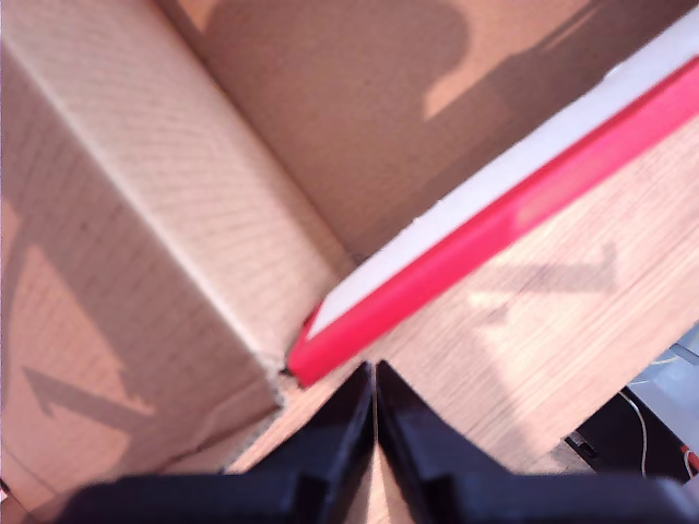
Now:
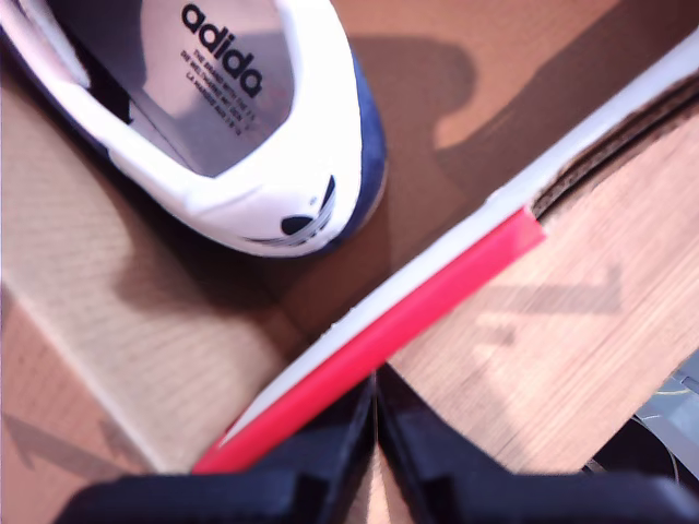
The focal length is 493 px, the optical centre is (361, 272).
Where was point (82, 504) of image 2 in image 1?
on the gripper
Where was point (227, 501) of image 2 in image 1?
on the gripper
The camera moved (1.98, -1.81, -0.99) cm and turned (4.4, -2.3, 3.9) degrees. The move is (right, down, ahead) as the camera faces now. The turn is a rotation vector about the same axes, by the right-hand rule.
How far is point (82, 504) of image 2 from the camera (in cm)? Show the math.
In image 1: it moves with the camera, so can't triangulate
Estimated depth: about 5.5 cm
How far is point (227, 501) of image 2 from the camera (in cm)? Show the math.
In image 1: it moves with the camera, so can't triangulate
Estimated depth: about 5.4 cm
